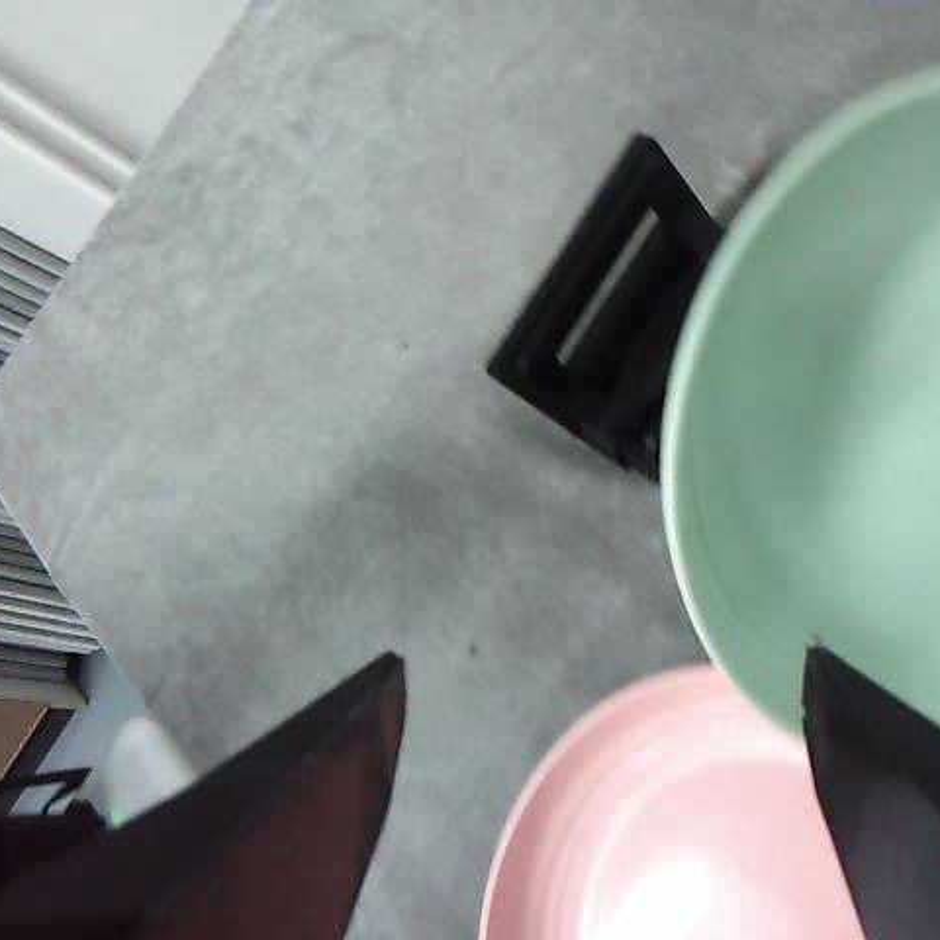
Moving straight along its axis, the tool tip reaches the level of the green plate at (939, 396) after 161 mm.
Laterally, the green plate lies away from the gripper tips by 105 mm right.
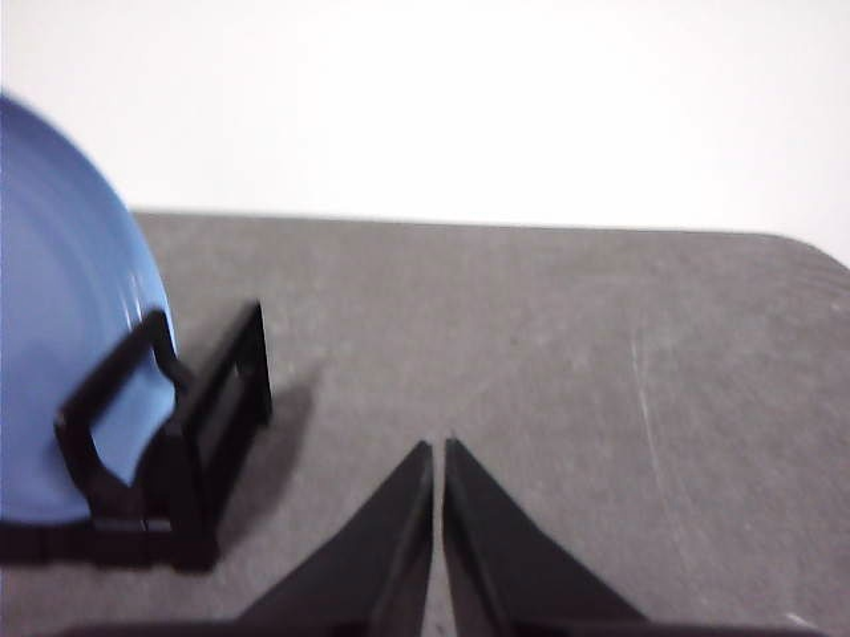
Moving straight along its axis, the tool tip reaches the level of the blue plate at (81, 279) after 209 mm.
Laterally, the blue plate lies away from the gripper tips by 193 mm left.
